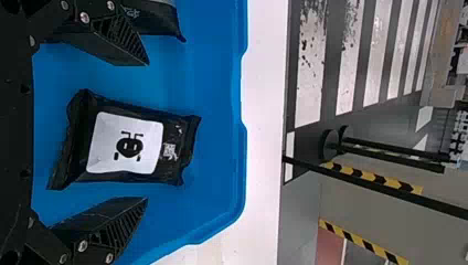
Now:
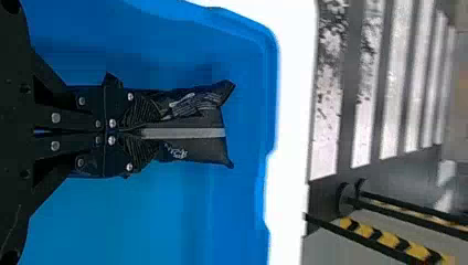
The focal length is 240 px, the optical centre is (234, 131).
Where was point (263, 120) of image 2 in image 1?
[234, 19]
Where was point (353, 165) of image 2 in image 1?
[337, 112]
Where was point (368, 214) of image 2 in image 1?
[350, 157]
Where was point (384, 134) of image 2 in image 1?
[368, 81]
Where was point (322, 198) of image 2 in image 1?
[307, 144]
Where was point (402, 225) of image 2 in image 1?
[380, 165]
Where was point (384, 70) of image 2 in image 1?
[371, 15]
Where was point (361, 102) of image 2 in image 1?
[345, 48]
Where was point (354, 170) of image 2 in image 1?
[338, 117]
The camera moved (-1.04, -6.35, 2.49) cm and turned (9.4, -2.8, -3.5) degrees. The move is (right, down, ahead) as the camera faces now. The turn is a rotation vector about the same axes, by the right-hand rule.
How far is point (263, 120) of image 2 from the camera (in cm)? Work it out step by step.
Match in image 1: (234, 19)
Lens distortion: small
Corrected for the turn = (234, 19) rotated by (-9.4, 2.8, 3.5) degrees = (251, 64)
Disparity in y = 64 − 120 = -56 px
Pixels from centre = 64 − 131 = -67 px
Depth = (focal length × move down − pixels from centre × move ahead) ÷ disparity = (240 × (-6.35) − (-67) × 2.49) ÷ (-56) = (-1524 − (-166.83)) ÷ (-56) = -1357.17 ÷ (-56) = 24.2 cm
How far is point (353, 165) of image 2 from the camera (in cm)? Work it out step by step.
Match in image 1: (337, 112)
Lens distortion: small
Corrected for the turn = (337, 112) rotated by (-9.4, 2.8, 3.5) degrees = (351, 158)
Disparity in y = 158 − 165 = -7 px, too small to triangulate
Depth by eye ≈ 231.2 cm
